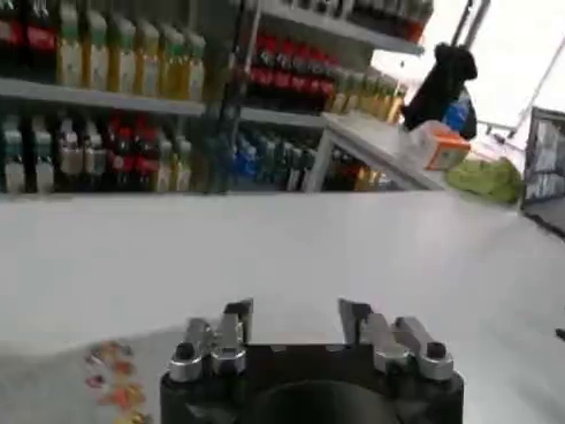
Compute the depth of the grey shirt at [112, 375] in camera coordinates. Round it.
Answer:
The camera is 28 centimeters from the grey shirt at [112, 375].
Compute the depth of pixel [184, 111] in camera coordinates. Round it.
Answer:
The camera is 125 centimeters from pixel [184, 111].
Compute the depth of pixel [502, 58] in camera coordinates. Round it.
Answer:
The camera is 300 centimeters from pixel [502, 58].
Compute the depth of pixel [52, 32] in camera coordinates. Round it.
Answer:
The camera is 99 centimeters from pixel [52, 32].
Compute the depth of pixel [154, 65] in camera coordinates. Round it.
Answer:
The camera is 114 centimeters from pixel [154, 65].
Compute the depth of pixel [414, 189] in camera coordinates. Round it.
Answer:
The camera is 109 centimeters from pixel [414, 189].
